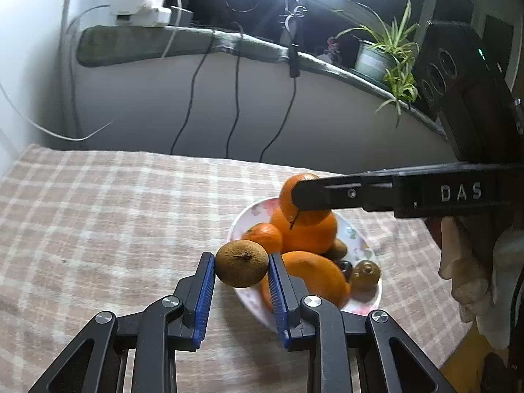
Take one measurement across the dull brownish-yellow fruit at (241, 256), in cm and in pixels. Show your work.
Actual span ≈ 2.7 cm
Endpoints: (241, 239), (241, 287)
Apparent span = 287 − 239 = 48 px
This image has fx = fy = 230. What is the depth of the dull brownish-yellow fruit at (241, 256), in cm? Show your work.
Depth = focal length × actual span / apparent span = 230 × 2.7 / 48 = 12.9 cm
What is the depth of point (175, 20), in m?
0.32
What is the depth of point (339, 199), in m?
0.12
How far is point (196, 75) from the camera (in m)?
0.38
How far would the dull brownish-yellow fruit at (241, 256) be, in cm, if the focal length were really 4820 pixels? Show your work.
Depth = focal length × actual span / apparent span = 4820 × 2.7 / 48 = 271.1 cm
